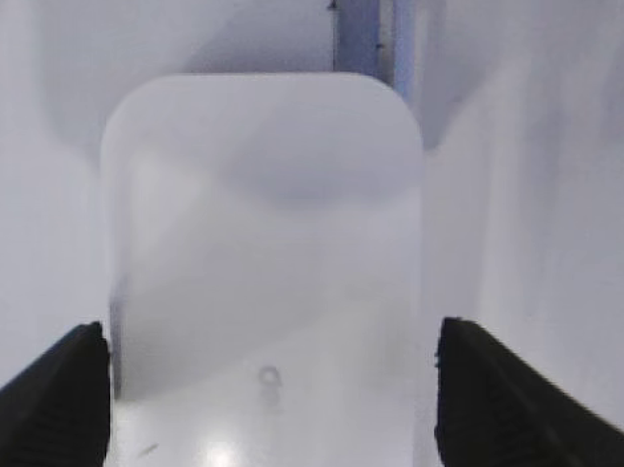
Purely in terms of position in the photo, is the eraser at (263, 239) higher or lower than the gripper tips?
higher
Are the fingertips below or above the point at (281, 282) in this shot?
below
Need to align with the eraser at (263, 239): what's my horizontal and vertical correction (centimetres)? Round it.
left 0 centimeters, up 2 centimeters
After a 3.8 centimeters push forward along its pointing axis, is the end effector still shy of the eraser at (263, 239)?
no
